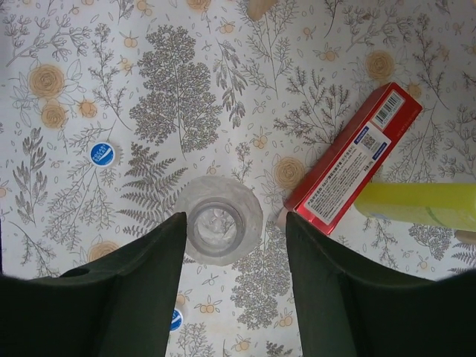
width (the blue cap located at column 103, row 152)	1.1 inches.
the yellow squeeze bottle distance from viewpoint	8.8 inches.
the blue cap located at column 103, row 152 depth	12.7 inches.
